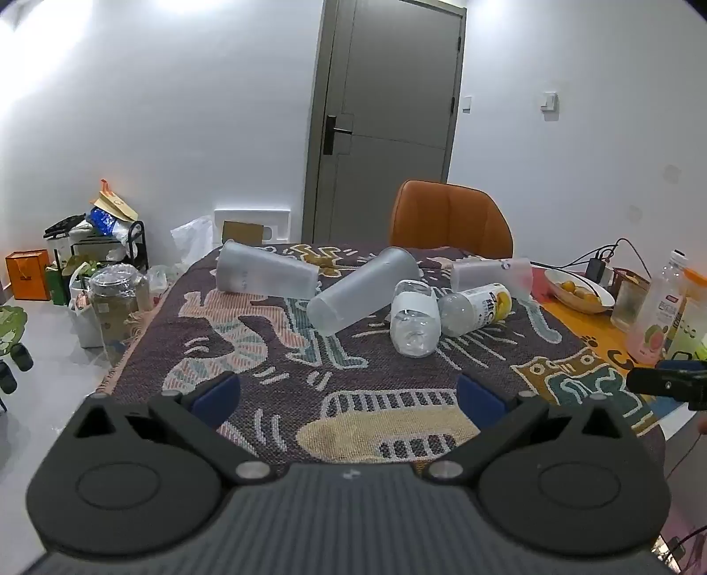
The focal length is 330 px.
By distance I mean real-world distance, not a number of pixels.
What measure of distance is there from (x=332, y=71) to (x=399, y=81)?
0.396m

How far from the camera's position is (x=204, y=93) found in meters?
1.431

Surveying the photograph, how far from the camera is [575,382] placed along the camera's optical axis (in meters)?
0.365

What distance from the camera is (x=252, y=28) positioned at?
1.305 m

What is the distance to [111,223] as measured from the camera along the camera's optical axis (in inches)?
56.55

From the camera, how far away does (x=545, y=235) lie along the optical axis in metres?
1.164

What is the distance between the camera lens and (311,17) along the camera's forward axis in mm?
1344

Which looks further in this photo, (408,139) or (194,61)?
(408,139)

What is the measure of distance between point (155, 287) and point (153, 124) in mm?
939

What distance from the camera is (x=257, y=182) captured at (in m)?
1.738

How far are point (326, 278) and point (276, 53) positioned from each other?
158.3cm

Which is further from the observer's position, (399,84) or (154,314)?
(399,84)

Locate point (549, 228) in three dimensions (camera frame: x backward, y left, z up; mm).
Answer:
(-1133, -806, 271)

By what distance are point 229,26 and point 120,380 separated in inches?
74.99

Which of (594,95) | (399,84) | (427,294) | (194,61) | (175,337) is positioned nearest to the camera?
(175,337)

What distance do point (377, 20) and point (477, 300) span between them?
6.170 ft

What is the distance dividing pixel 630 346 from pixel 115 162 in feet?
7.682

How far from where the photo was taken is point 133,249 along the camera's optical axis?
156.9 centimetres

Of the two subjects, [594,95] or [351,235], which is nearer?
[594,95]

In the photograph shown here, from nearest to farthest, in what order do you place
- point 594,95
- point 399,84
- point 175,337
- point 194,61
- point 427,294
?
point 175,337, point 427,294, point 594,95, point 194,61, point 399,84

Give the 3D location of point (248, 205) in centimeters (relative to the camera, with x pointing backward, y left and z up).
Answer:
(-178.8, 58.1, 51.6)

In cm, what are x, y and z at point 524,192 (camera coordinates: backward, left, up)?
(-126.4, -77.8, 45.7)

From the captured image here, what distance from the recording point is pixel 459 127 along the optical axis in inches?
68.41
